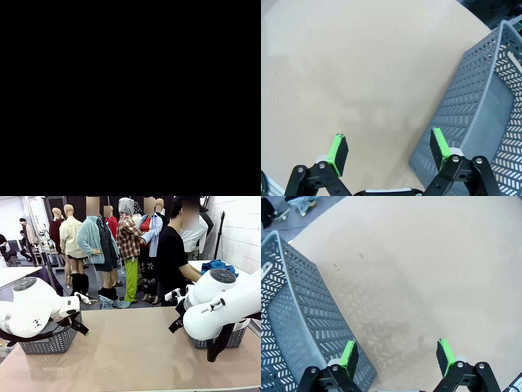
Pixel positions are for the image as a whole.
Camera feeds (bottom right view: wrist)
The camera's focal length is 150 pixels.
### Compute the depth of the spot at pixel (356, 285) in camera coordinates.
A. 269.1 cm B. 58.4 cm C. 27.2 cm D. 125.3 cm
C

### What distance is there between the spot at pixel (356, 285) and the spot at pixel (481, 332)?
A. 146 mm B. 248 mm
B

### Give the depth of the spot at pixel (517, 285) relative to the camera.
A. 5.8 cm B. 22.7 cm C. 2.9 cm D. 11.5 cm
B

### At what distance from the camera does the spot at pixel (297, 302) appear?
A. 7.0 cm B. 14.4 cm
B

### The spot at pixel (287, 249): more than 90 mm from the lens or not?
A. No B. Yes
B

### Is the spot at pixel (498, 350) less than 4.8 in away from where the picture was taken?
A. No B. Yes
A

